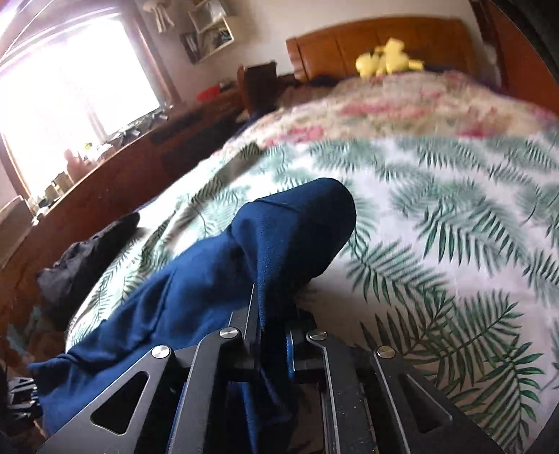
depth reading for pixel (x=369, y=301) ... 18 centimetres
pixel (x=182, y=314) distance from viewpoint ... 18 centimetres
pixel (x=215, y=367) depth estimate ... 6 centimetres
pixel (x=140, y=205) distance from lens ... 104 centimetres
